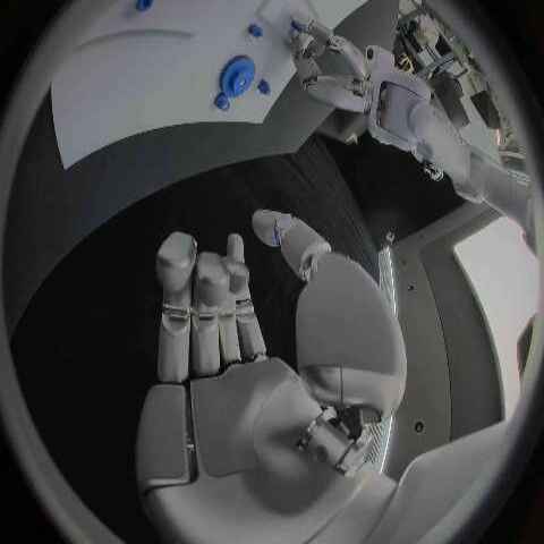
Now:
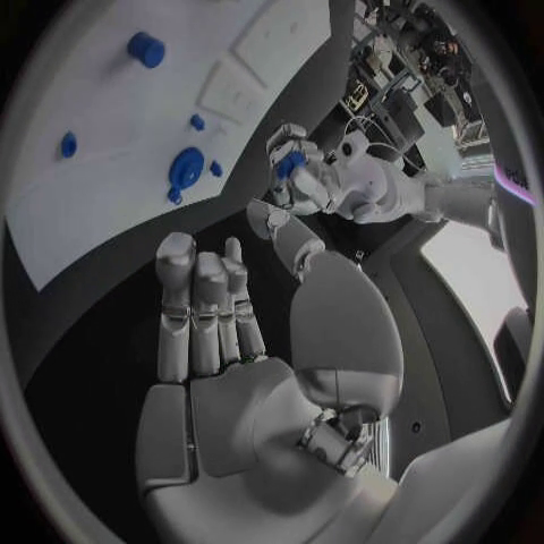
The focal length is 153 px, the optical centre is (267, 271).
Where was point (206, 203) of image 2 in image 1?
[248, 128]
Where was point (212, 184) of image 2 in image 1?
[257, 106]
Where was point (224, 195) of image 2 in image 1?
[267, 124]
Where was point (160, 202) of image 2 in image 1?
[206, 105]
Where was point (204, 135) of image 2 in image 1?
[259, 47]
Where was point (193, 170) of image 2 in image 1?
[244, 78]
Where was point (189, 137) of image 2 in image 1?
[245, 44]
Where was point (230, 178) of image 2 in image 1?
[276, 104]
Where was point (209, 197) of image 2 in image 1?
[251, 121]
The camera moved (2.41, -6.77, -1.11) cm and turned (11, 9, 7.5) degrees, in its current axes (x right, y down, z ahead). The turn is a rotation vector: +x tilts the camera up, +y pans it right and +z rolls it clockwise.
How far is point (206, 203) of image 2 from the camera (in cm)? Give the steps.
Same point in image 1: (248, 128)
Lens distortion: too large to triangulate
Estimated depth ≈ 35.4 cm
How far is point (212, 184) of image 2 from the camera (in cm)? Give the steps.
Same point in image 1: (257, 106)
Lens distortion: too large to triangulate
Estimated depth ≈ 30.4 cm
